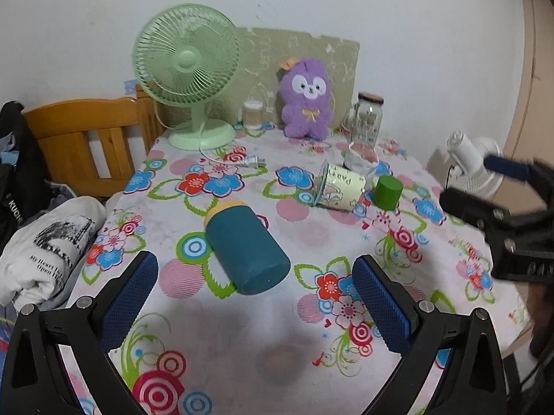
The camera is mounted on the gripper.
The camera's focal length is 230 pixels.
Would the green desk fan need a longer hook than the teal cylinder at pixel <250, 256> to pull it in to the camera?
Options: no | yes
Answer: yes
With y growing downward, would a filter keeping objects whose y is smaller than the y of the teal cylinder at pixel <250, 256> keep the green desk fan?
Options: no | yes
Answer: yes
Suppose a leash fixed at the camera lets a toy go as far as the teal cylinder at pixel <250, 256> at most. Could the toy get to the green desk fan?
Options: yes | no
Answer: no
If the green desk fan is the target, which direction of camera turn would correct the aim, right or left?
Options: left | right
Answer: left
